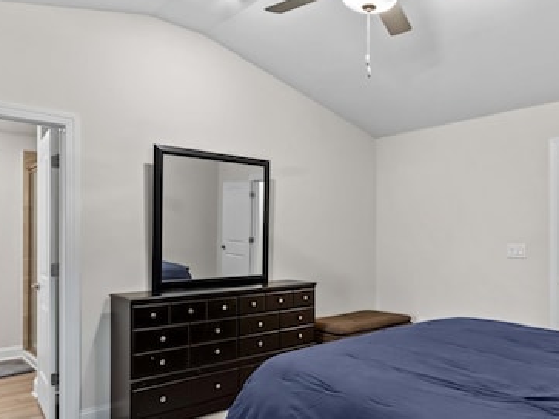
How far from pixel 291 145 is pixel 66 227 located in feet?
6.74

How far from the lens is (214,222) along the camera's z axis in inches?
158

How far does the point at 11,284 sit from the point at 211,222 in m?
2.97

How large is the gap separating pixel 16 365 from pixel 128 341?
2.70 metres

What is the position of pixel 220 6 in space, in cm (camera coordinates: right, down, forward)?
(-40, -144, 363)

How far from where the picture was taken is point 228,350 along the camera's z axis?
144 inches

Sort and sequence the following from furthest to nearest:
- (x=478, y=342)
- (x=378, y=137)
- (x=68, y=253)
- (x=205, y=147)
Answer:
(x=378, y=137) → (x=205, y=147) → (x=68, y=253) → (x=478, y=342)

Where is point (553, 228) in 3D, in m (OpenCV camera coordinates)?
(2.24, 0.15, 3.70)

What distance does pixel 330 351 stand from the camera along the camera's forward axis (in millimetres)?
1970

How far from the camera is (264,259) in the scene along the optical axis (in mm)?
4277

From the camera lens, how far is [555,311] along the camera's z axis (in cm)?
365

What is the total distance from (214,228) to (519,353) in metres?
2.63

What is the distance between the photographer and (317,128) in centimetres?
485

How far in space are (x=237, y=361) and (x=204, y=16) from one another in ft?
8.53

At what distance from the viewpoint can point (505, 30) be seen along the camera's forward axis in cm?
314

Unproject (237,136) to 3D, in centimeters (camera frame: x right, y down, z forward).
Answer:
(-34, -62, 431)

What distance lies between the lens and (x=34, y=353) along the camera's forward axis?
211 inches

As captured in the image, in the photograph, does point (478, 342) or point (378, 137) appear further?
point (378, 137)

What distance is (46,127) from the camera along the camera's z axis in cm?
359

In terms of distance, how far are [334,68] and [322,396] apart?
3184mm

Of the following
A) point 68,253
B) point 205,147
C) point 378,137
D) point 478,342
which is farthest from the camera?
point 378,137

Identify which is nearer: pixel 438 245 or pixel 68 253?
pixel 68 253
